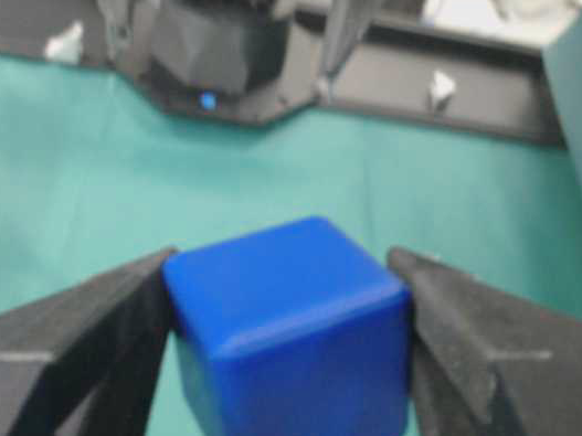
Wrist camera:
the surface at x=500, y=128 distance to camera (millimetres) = 681
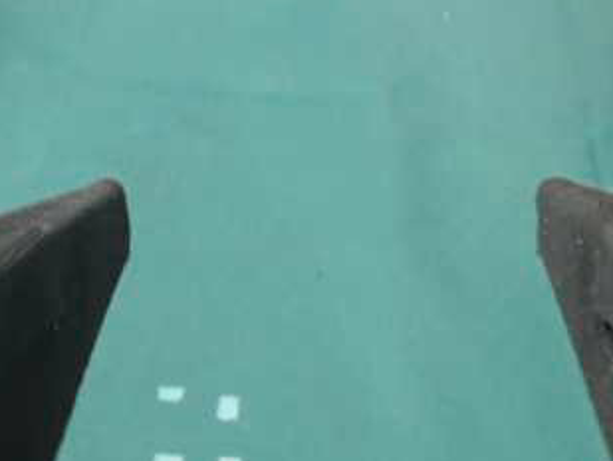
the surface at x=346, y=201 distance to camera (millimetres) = 525
